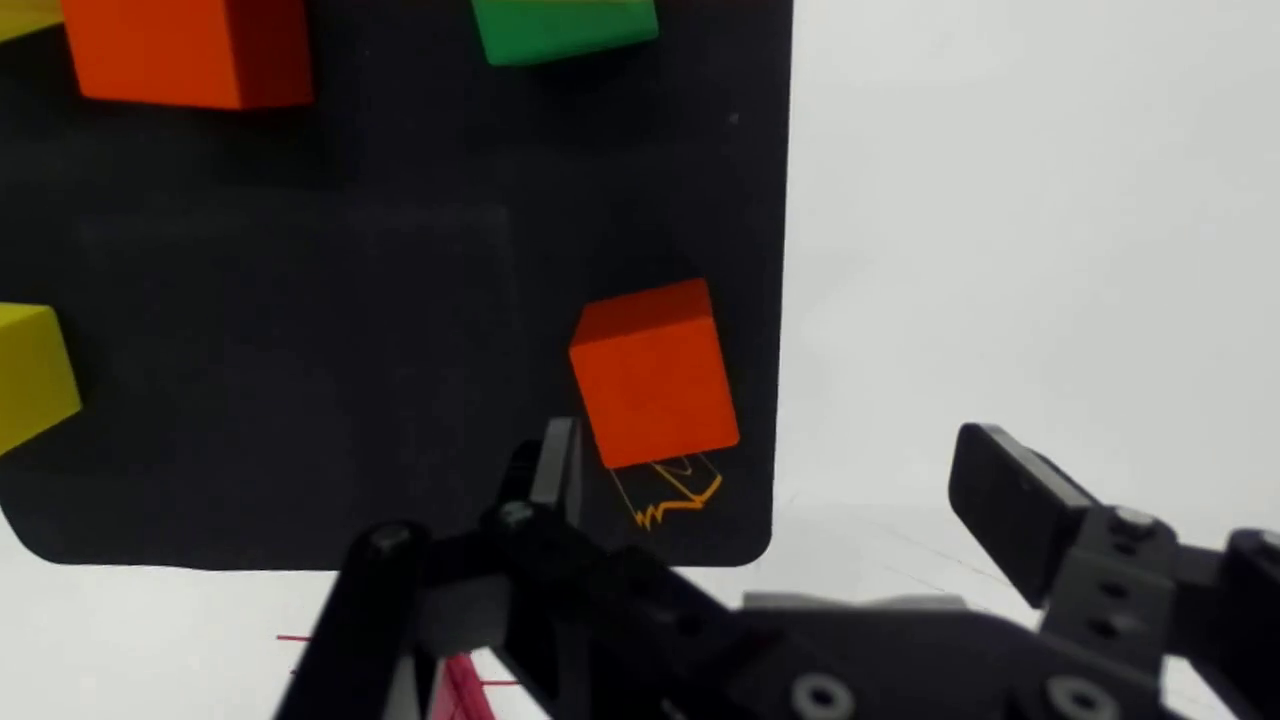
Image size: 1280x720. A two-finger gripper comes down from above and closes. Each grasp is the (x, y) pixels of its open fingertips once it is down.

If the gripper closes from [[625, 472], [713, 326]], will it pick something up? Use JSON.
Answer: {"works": false, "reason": "finger_hits_object"}

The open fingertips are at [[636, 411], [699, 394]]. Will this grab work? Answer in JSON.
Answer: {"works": false, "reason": "too_narrow"}

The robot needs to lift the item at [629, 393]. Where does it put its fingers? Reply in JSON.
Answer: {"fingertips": [[566, 384], [750, 339]]}

